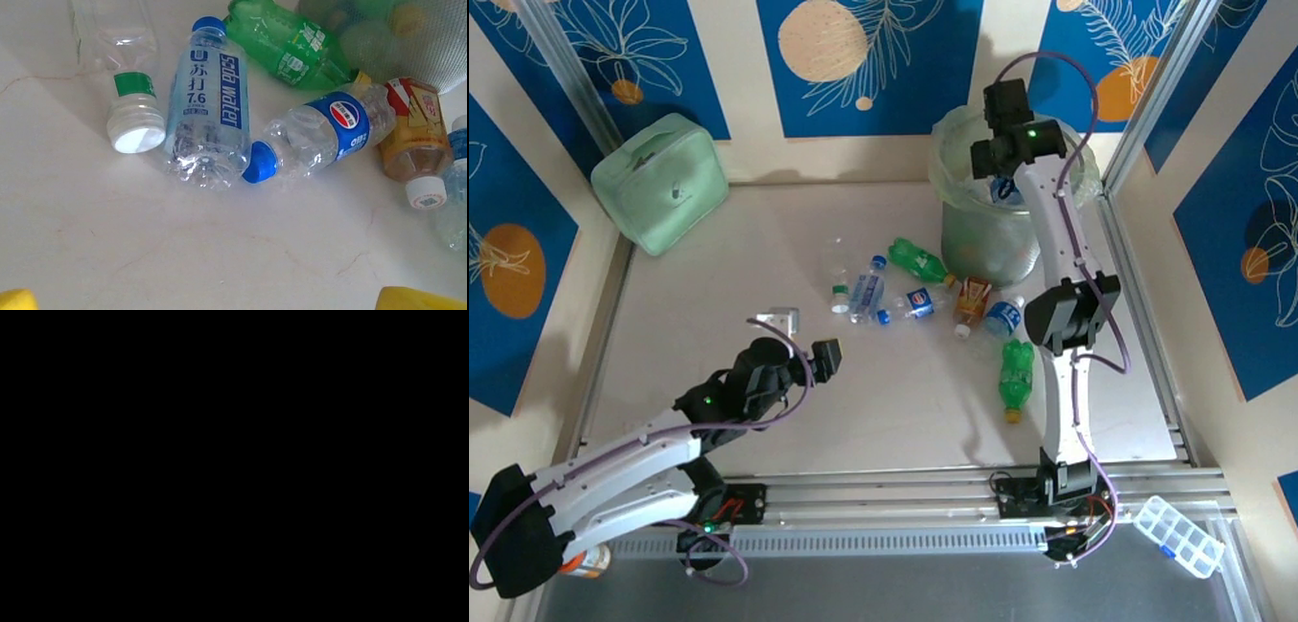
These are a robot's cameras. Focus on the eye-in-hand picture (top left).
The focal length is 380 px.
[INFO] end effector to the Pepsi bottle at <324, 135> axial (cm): 20.6
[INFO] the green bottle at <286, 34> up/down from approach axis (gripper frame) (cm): up by 3.2
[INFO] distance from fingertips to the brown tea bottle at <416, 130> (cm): 32.1
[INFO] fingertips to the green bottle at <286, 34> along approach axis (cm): 30.2
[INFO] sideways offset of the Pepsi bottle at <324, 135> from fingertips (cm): right by 9.4
